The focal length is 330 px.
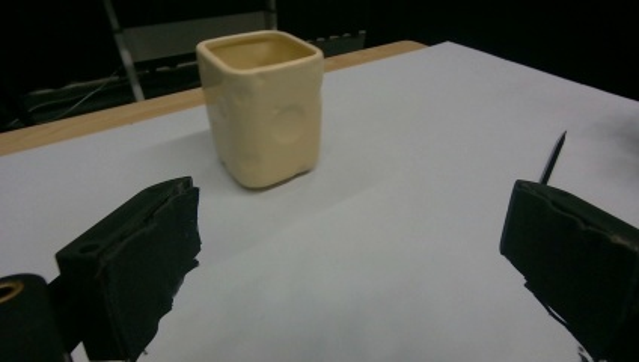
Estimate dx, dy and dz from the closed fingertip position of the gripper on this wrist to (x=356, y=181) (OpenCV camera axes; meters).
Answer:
(0.025, -0.007, 0.196)

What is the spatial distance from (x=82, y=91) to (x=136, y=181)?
1999mm

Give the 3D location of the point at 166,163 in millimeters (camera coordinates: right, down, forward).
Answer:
(-150, -17, 320)

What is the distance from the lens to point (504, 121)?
0.41 m

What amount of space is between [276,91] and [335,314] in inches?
6.24

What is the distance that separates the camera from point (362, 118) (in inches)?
15.84

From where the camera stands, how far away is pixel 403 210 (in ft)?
0.93

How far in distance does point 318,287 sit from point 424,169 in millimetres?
172

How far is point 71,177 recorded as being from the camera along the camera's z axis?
11.75 inches

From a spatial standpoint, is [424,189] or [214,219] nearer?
[214,219]

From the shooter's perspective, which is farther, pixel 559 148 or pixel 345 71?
pixel 345 71

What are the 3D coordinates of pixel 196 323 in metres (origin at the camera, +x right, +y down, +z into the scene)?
(-0.075, 0.087, 0.200)

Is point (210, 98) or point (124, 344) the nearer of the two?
point (124, 344)

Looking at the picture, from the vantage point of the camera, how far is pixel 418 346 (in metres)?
0.20

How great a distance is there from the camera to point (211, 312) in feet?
0.67

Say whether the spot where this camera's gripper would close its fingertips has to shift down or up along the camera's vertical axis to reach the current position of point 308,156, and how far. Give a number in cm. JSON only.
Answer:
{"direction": "up", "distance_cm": 3.0}

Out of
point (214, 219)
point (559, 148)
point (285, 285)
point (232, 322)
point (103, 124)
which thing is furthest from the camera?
point (103, 124)

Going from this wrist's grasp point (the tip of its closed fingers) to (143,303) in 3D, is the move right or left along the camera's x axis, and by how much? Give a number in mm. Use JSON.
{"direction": "left", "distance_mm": 46}

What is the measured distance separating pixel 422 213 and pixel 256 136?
153mm

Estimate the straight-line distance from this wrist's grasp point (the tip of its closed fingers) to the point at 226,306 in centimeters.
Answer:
13.9

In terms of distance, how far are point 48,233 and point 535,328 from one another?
0.35 m

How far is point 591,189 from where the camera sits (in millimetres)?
317

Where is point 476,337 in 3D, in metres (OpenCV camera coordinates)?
(0.097, 0.096, 0.201)

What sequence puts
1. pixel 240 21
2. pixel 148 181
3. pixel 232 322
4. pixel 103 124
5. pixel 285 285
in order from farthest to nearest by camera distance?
1. pixel 240 21
2. pixel 103 124
3. pixel 148 181
4. pixel 285 285
5. pixel 232 322

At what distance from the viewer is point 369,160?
0.34 m

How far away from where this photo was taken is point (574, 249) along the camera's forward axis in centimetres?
7.0

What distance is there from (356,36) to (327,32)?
284 mm
